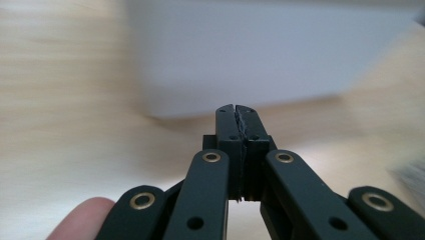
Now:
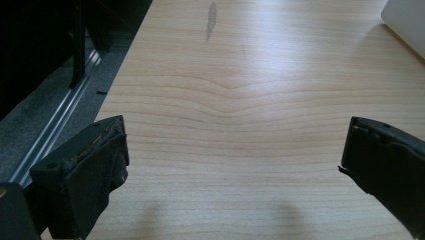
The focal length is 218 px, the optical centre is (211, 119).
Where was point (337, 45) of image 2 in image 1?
[85, 63]
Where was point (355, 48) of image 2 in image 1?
[105, 65]
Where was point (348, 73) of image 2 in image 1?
[77, 100]
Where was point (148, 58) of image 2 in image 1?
out of view
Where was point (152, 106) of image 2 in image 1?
out of view
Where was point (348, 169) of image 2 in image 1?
on the gripper
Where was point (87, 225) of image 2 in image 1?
on the gripper
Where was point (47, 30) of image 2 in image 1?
out of view
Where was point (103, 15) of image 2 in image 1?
out of view
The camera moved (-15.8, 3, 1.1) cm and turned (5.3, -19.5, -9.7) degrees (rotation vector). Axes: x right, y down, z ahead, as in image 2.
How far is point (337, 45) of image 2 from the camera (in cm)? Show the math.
Same point in image 1: (85, 63)
Lens distortion: small
Without the rotation = (85, 63) rotated by (-5.3, 19.5, 9.7) degrees = (179, 77)
Parallax in x = 179 - 337 = -158 px
Pixels from centre = 179 - 211 = -32 px
Depth = (focal length * move right - pixels from centre * move ahead) / parallax = (218 * (-15.8) - (-32) * 1.1) / (-158) = (-3444.4 - (-35.2)) / (-158) = -3409.2 / (-158) = 21.6 cm
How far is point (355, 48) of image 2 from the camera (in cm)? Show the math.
Same point in image 1: (105, 65)
Lens distortion: small
Without the rotation = (105, 65) rotated by (-5.3, 19.5, 9.7) degrees = (195, 81)
Parallax in x = 195 - 355 = -160 px
Pixels from centre = 195 - 211 = -16 px
Depth = (focal length * move right - pixels from centre * move ahead) / parallax = (218 * (-15.8) - (-16) * 1.1) / (-160) = (-3444.4 - (-17.6)) / (-160) = -3426.8 / (-160) = 21.4 cm
